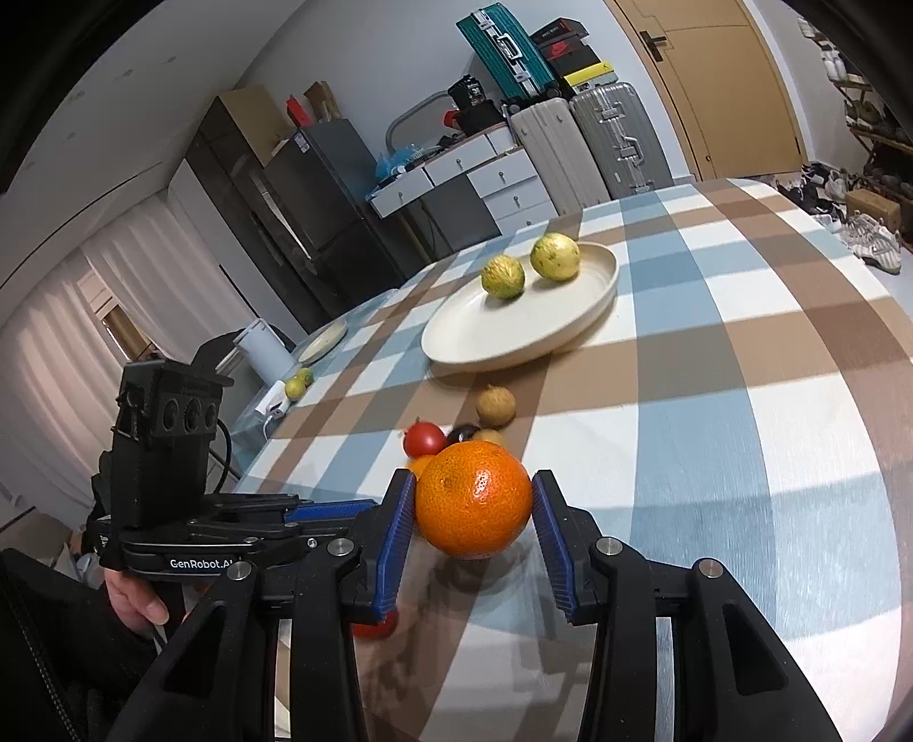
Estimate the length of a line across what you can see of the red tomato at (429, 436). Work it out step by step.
Actual size ≈ 2.8 cm
Endpoints: (403, 441), (444, 434)
Size in pixels = √((444 - 403)² + (441 - 434)²) = 42 px
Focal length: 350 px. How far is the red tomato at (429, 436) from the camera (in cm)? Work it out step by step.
Depth = focal length · actual size / size in pixels = 350 · 2.8 / 42 = 23.3 cm
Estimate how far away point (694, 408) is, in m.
0.160
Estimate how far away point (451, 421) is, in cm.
26.2
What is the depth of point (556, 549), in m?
0.083
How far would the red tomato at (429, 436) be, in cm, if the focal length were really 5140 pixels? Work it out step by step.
Depth = focal length · actual size / size in pixels = 5140 · 2.8 / 42 = 342.7 cm
